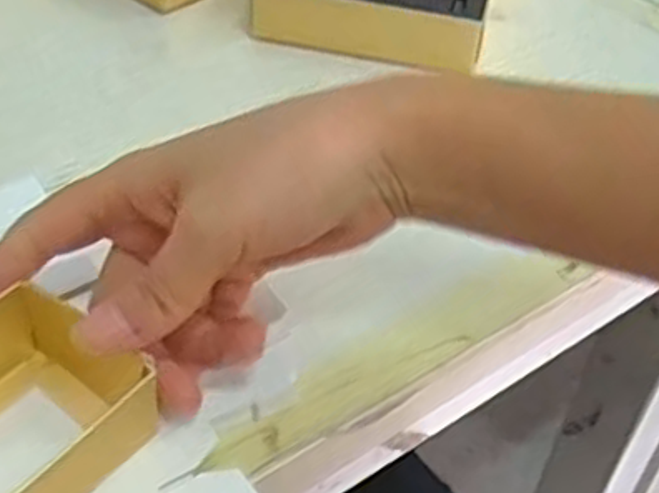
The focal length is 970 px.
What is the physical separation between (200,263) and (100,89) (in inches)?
8.12

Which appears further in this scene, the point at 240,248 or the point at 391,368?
the point at 391,368

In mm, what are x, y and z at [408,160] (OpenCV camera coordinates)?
(23, -25, 277)

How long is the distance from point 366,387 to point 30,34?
265 mm

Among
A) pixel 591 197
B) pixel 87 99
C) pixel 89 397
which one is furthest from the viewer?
pixel 87 99

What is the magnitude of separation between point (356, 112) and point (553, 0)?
0.326m

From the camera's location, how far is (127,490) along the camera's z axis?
0.279 metres

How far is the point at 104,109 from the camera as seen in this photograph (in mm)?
434

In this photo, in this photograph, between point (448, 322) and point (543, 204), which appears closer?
point (543, 204)

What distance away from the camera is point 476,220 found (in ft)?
0.941

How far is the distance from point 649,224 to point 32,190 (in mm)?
222

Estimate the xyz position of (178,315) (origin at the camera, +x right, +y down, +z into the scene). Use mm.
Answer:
(-43, 20, 274)

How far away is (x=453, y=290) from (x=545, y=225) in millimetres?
82

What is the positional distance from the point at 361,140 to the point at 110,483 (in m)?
0.122

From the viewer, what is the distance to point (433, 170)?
0.278 metres

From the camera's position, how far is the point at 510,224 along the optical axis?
28.4 cm

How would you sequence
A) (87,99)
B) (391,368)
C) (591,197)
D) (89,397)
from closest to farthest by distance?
(591,197) → (89,397) → (391,368) → (87,99)

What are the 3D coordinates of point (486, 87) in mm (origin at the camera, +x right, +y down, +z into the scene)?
(43, -44, 267)

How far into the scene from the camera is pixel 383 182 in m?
0.282

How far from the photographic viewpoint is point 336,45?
0.474 meters

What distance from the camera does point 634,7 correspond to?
53.9 centimetres

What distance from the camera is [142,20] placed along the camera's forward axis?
0.491 m

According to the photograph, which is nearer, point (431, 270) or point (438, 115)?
point (438, 115)
